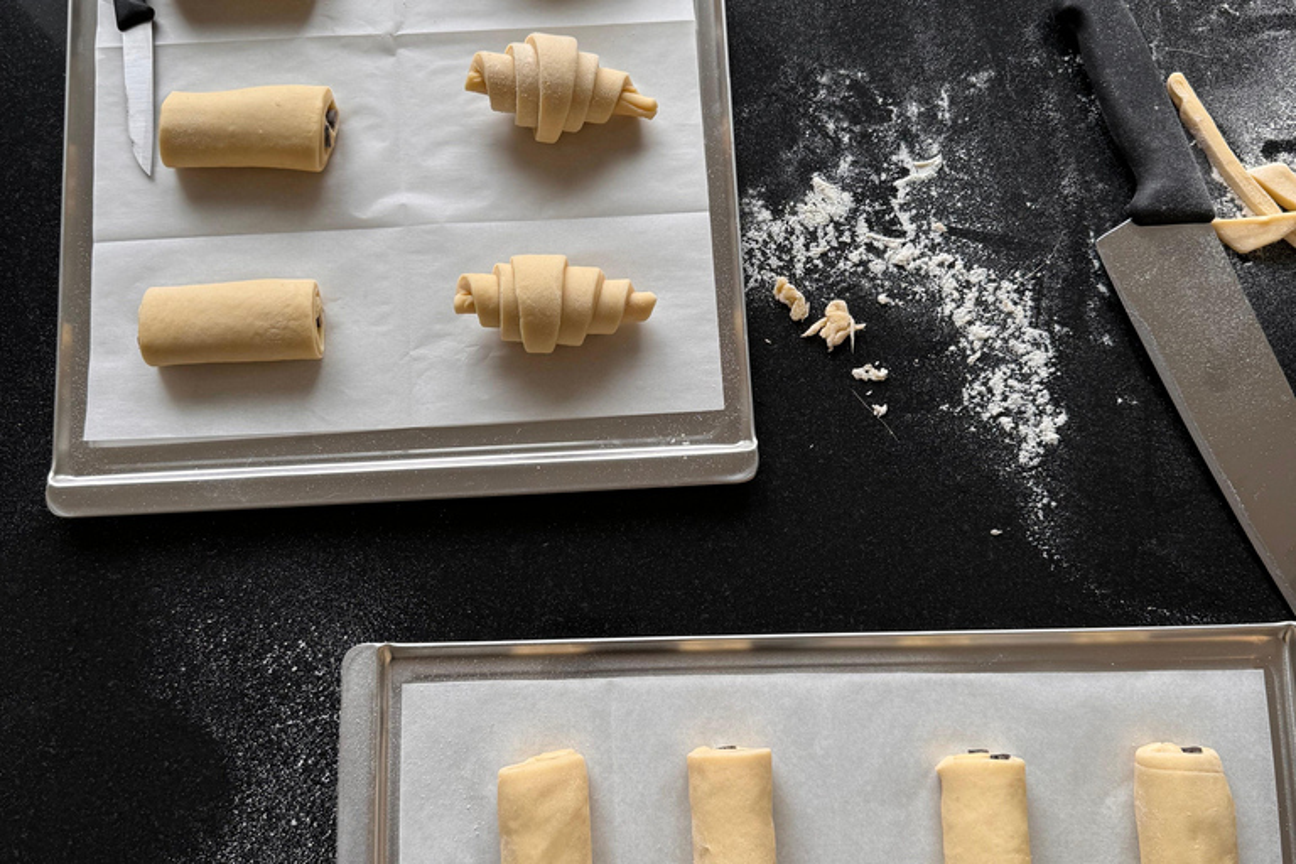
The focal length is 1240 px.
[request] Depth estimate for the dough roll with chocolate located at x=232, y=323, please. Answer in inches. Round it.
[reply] 23 inches
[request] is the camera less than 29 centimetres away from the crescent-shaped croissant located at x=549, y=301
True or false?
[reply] false
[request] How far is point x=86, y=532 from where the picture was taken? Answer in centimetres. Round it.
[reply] 62 centimetres
